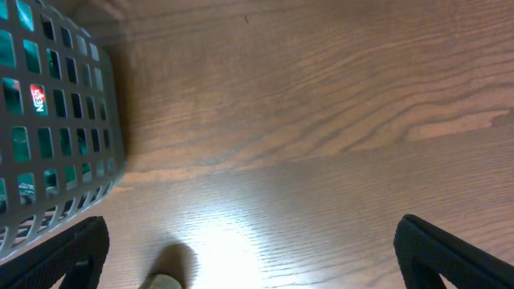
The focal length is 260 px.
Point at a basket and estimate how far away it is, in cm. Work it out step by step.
Location: (63, 155)
Opposite edges: (62, 15), (62, 223)
Size in pixels = 223 - 15 = 208 px
Real size: about 20.3 cm
Depth = focal length * real size / size in pixels = 260 * 20.3 / 208 = 25.4 cm
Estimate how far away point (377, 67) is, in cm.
32.3
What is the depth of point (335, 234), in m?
0.338
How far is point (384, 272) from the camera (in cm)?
33.4
